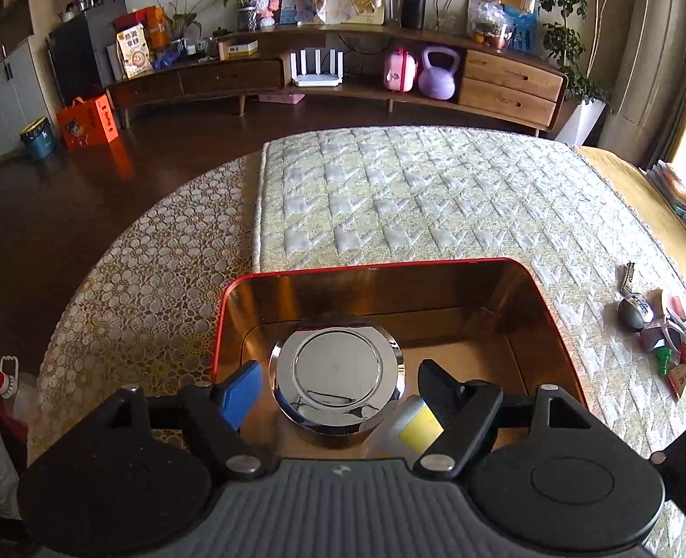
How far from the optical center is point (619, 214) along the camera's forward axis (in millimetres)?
342

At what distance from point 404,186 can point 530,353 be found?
0.219 meters

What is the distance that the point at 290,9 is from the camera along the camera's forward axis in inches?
51.11

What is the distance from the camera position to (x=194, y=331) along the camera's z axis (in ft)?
0.749

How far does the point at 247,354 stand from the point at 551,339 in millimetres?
186

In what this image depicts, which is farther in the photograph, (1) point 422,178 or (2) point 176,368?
(1) point 422,178

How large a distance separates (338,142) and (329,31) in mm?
1323

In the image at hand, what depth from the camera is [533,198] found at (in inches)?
13.40

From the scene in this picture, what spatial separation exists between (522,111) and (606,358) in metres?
1.537

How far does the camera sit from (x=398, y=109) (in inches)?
62.29

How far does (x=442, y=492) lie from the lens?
0.050 meters

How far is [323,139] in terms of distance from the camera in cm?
37.6

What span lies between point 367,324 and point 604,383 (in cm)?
20.4

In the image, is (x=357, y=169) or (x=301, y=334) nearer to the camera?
(x=301, y=334)

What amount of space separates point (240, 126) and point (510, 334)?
1648mm

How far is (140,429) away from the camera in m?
0.064

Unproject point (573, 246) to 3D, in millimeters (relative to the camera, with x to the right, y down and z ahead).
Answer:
(246, -36, 291)

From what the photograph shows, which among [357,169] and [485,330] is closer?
[485,330]

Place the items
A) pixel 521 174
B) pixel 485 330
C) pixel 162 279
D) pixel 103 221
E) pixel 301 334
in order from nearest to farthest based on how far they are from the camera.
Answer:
pixel 301 334 < pixel 485 330 < pixel 162 279 < pixel 521 174 < pixel 103 221

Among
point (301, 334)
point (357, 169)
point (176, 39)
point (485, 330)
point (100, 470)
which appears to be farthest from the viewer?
point (176, 39)

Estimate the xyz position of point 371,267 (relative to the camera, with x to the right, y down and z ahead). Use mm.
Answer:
(15, -6, 182)

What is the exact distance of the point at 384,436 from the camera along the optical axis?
0.447ft

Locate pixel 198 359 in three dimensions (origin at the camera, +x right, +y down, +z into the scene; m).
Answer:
(-0.103, 0.056, 0.214)
